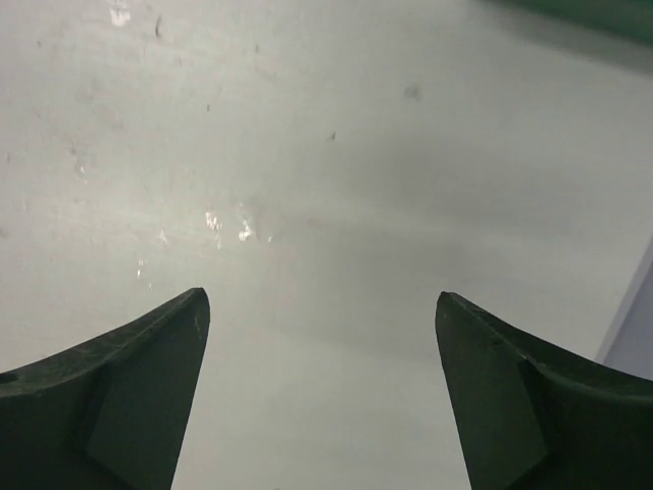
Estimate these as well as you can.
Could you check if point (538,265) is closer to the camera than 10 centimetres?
No.
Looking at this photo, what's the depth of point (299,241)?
Approximately 27.9 centimetres.
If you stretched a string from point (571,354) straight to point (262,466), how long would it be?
Approximately 29.5 centimetres.
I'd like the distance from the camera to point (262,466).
Approximately 32.9 centimetres.
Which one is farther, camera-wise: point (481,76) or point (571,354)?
Point (481,76).
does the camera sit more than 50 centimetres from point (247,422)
No.
